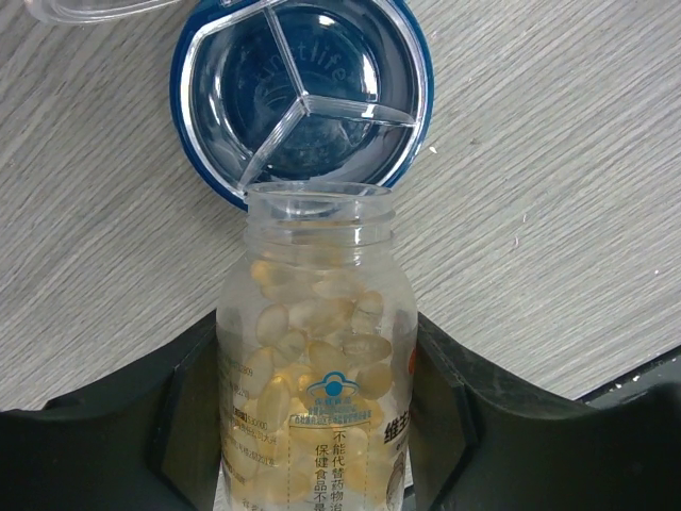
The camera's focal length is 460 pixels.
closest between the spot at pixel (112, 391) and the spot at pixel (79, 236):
The spot at pixel (112, 391)
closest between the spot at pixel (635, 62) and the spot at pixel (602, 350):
The spot at pixel (635, 62)
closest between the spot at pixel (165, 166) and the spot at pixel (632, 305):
The spot at pixel (165, 166)
